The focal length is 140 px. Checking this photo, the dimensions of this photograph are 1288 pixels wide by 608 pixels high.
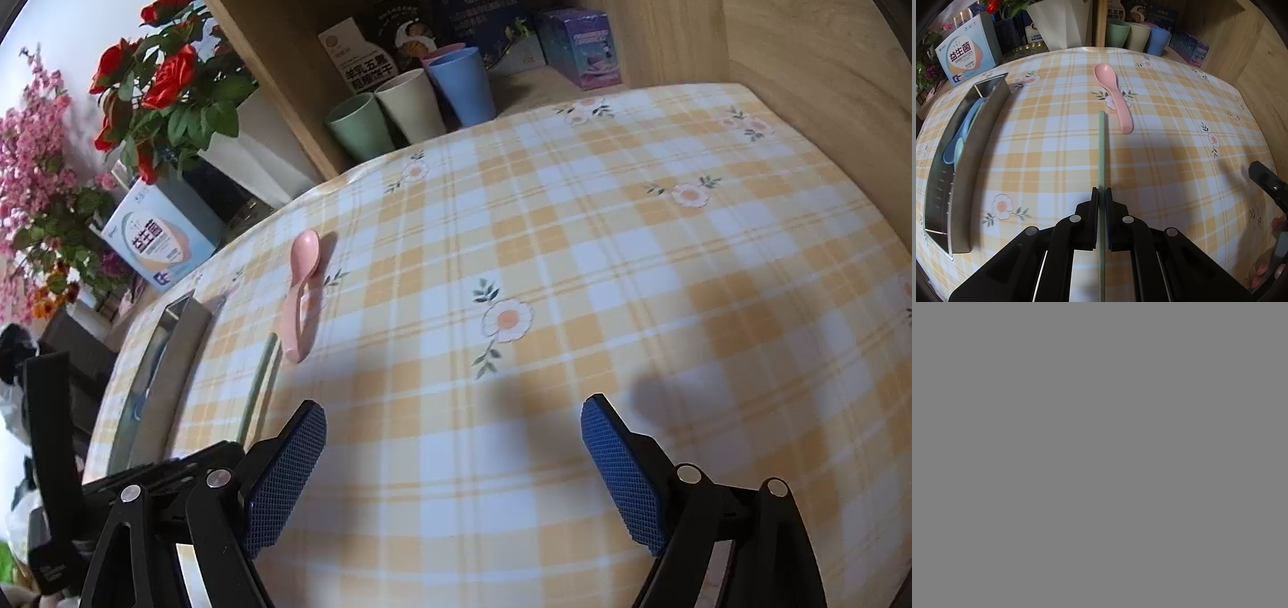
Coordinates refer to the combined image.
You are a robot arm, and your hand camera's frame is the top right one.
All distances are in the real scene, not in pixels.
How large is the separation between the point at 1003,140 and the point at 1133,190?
0.178 m

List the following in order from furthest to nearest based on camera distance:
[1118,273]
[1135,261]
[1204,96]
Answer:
[1204,96], [1118,273], [1135,261]

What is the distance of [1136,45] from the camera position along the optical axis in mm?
317

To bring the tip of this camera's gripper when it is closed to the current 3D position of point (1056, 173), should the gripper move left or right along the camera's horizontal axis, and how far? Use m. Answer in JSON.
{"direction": "left", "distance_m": 0.047}

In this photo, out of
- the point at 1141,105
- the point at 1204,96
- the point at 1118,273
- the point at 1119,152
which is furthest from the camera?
the point at 1204,96

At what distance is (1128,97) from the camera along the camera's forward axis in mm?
211

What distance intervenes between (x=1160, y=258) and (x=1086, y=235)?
0.147 feet

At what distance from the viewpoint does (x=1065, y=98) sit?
202 mm

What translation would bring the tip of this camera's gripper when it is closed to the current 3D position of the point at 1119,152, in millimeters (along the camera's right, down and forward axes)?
(21, -37, 33)

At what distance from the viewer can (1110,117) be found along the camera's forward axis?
0.188m

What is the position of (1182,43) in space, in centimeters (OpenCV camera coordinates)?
(33.0, -44.9, 37.8)

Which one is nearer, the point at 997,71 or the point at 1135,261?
the point at 1135,261

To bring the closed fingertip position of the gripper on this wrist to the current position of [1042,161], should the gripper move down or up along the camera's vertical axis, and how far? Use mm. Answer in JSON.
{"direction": "up", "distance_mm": 27}

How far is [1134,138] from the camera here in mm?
174

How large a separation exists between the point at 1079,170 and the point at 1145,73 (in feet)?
0.807

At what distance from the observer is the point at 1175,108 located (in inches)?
8.29

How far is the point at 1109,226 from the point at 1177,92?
275 mm

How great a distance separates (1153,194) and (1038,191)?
122 millimetres

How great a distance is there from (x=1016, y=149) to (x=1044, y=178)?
56 mm

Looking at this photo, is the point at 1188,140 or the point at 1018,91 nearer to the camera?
the point at 1188,140

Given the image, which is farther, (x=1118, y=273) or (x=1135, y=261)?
(x=1118, y=273)

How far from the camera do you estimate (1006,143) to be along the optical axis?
16.0cm

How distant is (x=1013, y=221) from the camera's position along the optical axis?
0.386 feet

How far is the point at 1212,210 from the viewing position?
5.23 inches

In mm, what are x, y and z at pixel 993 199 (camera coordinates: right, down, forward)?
(-125, 53, 125)

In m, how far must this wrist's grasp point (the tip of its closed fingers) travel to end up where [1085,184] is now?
0.021

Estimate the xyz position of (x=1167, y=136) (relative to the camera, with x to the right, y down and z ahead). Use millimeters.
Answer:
(91, -24, 180)
